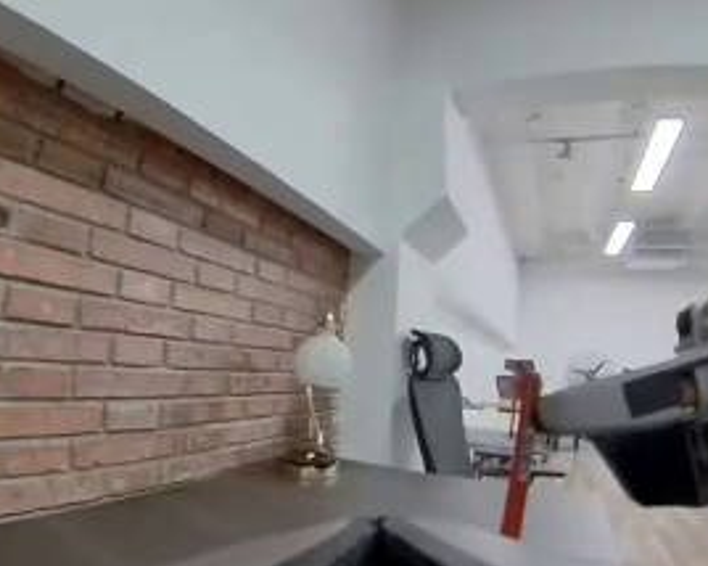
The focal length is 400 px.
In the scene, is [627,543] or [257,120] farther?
[627,543]

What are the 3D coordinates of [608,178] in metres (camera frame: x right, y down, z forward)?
(2.564, -1.110, 3.618)

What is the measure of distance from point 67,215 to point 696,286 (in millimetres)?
6515

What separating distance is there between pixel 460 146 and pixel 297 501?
1.36 m

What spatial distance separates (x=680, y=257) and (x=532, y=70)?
15.521 ft

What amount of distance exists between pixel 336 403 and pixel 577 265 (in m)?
5.15

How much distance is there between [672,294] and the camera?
182.18 inches

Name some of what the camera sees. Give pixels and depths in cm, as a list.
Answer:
- pen (516,477): 19.4 cm

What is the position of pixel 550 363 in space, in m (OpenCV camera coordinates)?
(2.727, 1.078, 5.087)

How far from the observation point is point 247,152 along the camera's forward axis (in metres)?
0.76

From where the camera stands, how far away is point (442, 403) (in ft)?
4.08

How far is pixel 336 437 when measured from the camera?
1.26 meters

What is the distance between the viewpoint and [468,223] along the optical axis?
61.44 inches

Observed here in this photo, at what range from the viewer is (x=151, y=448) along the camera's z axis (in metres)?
0.67

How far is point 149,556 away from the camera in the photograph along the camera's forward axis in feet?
1.35

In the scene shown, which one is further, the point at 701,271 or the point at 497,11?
the point at 701,271

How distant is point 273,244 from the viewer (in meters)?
1.03

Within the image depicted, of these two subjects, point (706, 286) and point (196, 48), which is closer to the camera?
point (196, 48)
